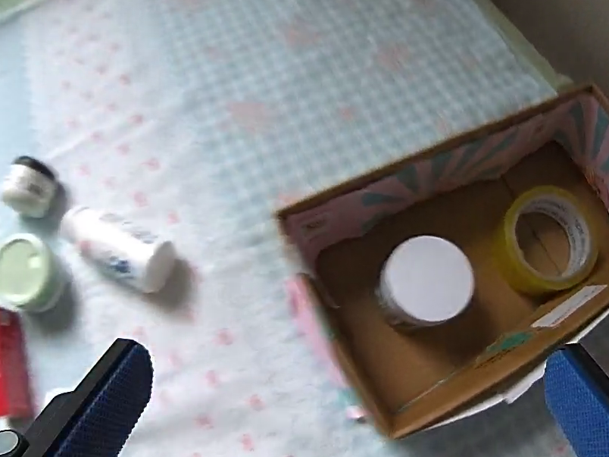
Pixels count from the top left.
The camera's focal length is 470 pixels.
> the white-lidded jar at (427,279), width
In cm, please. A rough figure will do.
8 cm
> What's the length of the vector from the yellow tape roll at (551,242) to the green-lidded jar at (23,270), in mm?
499 mm
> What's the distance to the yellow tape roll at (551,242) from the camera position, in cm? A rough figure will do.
43 cm
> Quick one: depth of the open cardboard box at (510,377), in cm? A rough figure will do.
29 cm
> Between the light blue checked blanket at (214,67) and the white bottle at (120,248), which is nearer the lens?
the white bottle
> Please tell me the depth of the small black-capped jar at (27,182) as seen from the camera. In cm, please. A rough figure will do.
37 cm
